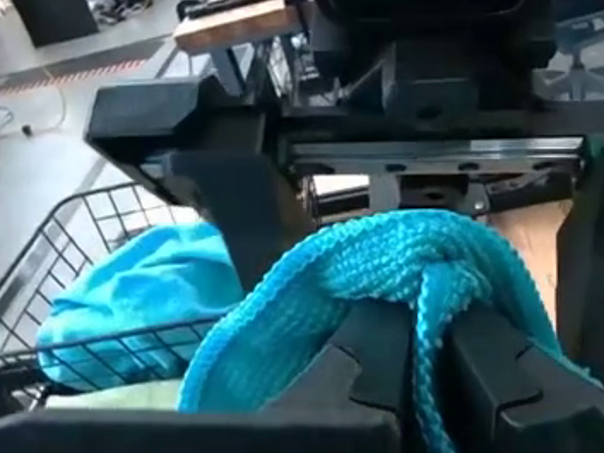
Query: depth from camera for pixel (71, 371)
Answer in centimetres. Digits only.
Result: 47.7
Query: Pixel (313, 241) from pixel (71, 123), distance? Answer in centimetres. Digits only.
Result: 397.2
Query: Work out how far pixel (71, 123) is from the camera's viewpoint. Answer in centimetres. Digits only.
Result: 372.6
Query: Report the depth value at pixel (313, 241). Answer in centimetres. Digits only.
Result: 9.6
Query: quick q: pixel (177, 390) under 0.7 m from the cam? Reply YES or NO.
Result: YES.
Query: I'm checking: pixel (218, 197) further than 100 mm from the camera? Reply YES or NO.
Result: YES.
